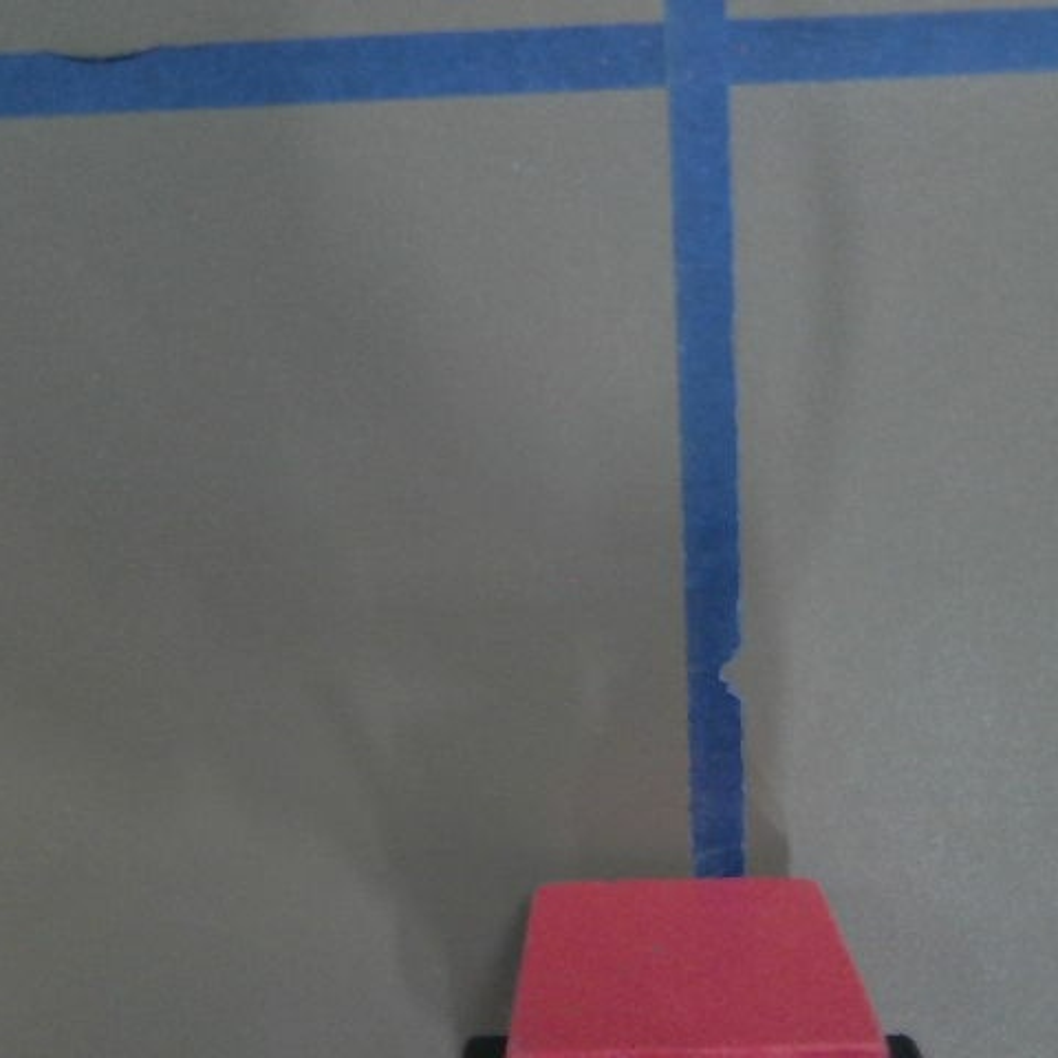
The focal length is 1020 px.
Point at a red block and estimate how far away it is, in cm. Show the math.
Pixel: (695, 973)
Endpoints: (521, 967), (856, 967)
Apparent size = 856 - 521 = 335 px
Real size: about 4.9 cm
Distance from the camera = focal length * real size / apparent size = 1020 * 4.9 / 335 = 14.9 cm
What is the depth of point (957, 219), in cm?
17.3
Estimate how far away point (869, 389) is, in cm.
17.7
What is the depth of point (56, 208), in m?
0.170
